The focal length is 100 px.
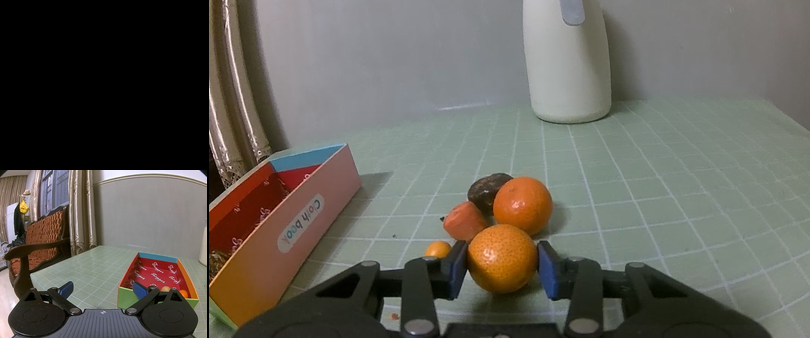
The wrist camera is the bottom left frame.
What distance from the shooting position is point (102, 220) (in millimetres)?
732

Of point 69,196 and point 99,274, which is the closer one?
point 99,274

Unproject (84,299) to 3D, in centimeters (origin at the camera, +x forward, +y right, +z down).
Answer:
(21.5, -4.5, 9.5)

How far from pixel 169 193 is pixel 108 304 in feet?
2.280

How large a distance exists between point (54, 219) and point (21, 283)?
26.79 inches

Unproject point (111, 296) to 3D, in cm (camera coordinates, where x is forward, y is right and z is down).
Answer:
(22.6, 2.1, 9.0)

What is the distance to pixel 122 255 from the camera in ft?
1.662

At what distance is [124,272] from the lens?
13.30 inches

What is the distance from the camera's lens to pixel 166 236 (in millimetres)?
512

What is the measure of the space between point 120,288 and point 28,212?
256.1cm

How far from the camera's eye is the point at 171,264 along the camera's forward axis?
30.9cm

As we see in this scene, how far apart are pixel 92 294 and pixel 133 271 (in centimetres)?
15.5

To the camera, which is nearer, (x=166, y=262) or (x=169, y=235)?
(x=166, y=262)

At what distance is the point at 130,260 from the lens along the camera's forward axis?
1.439ft

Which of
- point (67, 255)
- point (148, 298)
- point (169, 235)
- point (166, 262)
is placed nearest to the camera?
point (148, 298)

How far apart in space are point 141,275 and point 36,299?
0.308 m

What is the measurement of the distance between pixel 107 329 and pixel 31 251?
68.5 cm

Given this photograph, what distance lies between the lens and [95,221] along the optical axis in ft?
2.526

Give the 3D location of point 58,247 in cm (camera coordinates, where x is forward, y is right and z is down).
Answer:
(77.9, -38.9, -10.1)

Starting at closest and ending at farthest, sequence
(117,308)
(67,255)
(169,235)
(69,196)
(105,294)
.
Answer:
(117,308), (105,294), (169,235), (69,196), (67,255)

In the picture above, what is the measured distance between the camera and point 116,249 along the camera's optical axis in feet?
2.076

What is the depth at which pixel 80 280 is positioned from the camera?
0.965ft

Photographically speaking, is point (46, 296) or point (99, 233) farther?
point (99, 233)
